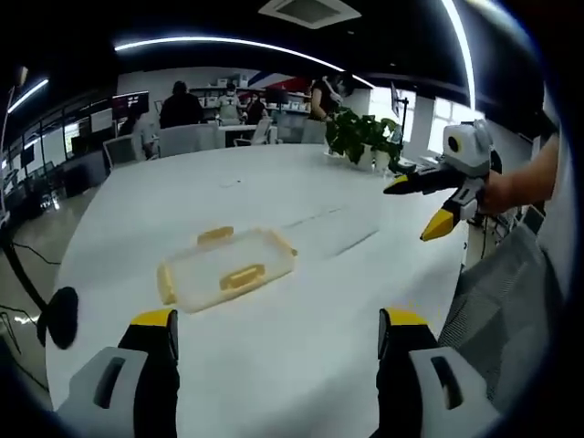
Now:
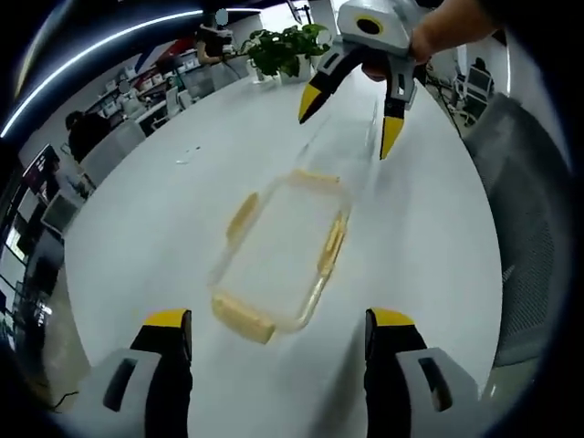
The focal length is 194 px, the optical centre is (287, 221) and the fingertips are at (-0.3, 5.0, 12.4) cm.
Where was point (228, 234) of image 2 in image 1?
[198, 240]
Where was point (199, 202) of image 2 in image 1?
[207, 215]
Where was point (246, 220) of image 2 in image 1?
[217, 239]
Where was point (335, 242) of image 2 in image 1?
[244, 278]
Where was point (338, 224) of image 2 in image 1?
[253, 271]
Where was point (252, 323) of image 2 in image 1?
[168, 288]
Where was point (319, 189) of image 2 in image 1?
[278, 250]
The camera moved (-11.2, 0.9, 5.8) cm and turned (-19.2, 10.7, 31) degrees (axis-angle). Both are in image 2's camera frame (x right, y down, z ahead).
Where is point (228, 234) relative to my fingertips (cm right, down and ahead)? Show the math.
In image 1: (198, 240)
Lens distortion: too large to triangulate
Depth by eye ≈ 18.8 cm
Right of the camera ≈ -5.9 cm
Down from the camera ≈ 1.4 cm
From the fingertips = (right, down, depth) - fingertips = (-5.9, 1.4, 18.8) - (-0.3, 5.0, 12.4) = (-5.6, -3.6, 6.4) cm
Would the fingertips close on that exact spot? no
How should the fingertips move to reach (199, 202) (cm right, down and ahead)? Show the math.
In image 1: (207, 215)
Lens distortion: small
With the camera's turn undone = (207, 215) rotated by (19.2, -10.7, -31) degrees = (150, 206)
Parallax in x = 150 - 199 = -49 px
Pixels from centre = 150 - 287 = -137 px
Depth = (focal length * move right - pixels from centre * move ahead) / parallax = (194 * (-11.2) - (-137) * 5.8) / (-49) = (-2172.8 - (-794.6)) / (-49) = -1378.2 / (-49) = 28.1 cm
Right of the camera ≈ -13.8 cm
Down from the camera ≈ -3.0 cm
From the fingertips = (right, down, depth) - fingertips = (-13.8, -3.0, 28.1) - (-0.3, 5.0, 12.4) = (-13.5, -8.0, 15.7) cm
Would the fingertips close on that exact spot? no
